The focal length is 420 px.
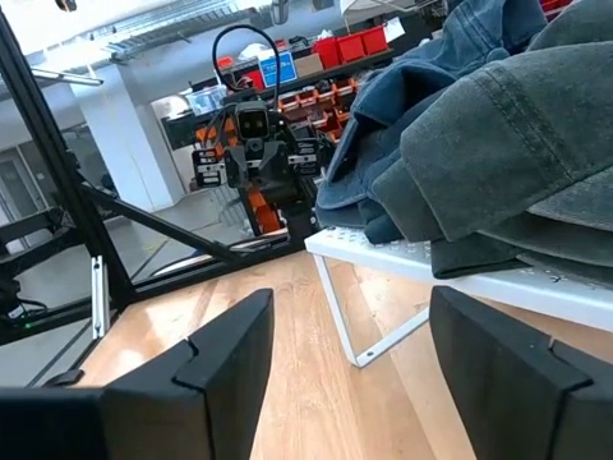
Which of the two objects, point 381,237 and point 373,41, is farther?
point 373,41

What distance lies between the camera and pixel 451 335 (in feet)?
0.298

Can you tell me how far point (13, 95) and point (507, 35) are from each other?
750 millimetres

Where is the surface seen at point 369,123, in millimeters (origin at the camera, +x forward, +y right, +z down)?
(302, 47, -78)

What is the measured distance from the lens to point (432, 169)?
0.195 metres

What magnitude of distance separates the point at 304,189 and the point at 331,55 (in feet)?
6.153

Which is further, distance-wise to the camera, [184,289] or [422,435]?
[184,289]

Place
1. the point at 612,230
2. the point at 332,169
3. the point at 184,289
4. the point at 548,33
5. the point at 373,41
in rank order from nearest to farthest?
the point at 612,230, the point at 548,33, the point at 332,169, the point at 184,289, the point at 373,41

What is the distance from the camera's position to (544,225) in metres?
0.180

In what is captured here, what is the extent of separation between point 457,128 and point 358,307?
35.7 cm

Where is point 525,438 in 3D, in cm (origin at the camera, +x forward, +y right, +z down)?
(6.6, 3.6, 3.4)

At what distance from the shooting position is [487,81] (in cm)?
17.7

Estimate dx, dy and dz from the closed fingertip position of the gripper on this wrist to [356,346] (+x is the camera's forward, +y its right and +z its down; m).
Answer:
(0.328, 0.043, 0.105)

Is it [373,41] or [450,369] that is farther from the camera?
[373,41]

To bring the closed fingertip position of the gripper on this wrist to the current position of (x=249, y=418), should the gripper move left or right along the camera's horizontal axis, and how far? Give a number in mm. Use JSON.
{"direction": "left", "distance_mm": 23}

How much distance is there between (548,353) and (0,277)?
0.950 meters

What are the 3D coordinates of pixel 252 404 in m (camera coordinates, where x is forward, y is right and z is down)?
(0.082, -0.011, 0.035)

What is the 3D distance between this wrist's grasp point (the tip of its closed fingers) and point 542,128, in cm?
11.9

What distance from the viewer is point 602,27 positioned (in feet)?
0.560

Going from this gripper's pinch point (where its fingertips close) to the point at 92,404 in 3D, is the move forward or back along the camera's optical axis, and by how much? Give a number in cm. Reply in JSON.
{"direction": "back", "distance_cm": 7.5}

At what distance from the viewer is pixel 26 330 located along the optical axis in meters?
0.811

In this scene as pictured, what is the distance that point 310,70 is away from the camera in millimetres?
2368

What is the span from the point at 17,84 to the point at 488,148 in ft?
2.556

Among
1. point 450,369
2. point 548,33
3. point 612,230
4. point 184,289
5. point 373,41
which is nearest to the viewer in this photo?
point 450,369

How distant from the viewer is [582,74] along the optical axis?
15.9cm

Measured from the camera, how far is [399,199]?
23.8cm

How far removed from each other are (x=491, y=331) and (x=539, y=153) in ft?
0.394
